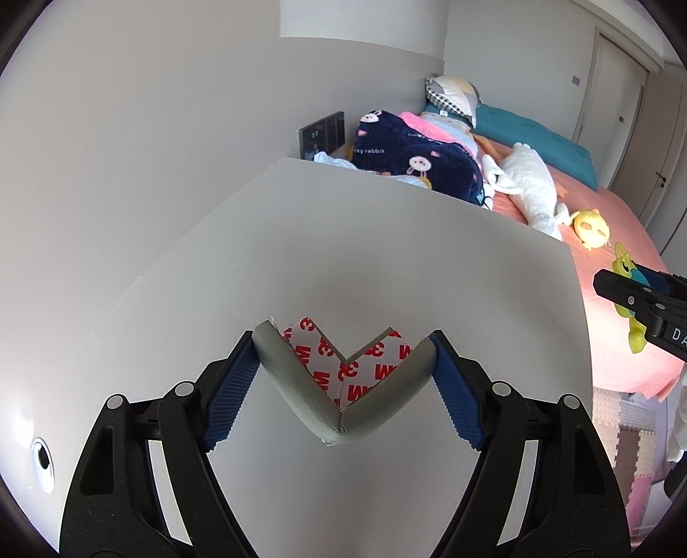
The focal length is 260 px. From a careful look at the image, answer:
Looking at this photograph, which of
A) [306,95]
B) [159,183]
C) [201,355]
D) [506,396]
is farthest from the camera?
[306,95]

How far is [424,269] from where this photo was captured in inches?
10.01

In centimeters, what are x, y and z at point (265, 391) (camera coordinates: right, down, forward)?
(-5.7, 8.4, 17.1)

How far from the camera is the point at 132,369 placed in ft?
0.544

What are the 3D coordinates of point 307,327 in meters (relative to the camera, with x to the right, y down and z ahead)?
(-0.018, 0.025, 0.122)

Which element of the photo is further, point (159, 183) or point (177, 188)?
point (177, 188)

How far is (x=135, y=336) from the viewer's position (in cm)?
18.8

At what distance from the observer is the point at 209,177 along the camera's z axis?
28.9 cm

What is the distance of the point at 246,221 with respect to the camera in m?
0.299

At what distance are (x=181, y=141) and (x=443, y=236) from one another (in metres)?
0.320

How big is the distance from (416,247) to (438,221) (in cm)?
6.2

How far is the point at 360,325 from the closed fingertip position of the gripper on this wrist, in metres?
0.083

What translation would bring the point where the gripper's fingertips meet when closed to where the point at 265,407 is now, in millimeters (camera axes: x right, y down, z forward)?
(-56, 59, 33)

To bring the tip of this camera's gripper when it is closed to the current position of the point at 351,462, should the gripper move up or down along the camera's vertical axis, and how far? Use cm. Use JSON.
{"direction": "down", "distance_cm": 8.7}

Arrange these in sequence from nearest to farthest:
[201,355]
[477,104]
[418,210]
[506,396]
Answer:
[506,396] < [201,355] < [418,210] < [477,104]

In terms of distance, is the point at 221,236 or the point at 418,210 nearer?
the point at 221,236

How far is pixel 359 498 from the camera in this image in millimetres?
123

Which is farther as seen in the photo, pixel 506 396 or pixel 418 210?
pixel 418 210

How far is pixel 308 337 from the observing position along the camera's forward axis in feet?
0.388

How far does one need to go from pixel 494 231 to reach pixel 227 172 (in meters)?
0.363

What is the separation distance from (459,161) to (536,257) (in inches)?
11.70

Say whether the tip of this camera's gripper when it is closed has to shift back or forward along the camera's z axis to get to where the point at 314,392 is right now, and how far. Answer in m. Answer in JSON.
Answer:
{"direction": "back", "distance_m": 0.045}

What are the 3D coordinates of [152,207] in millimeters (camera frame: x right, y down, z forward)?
(-209, -72, 226)

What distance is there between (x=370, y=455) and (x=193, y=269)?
9.35 inches

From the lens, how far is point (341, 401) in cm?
9.1

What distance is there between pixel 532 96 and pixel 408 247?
2.883m

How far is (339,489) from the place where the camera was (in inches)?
5.01
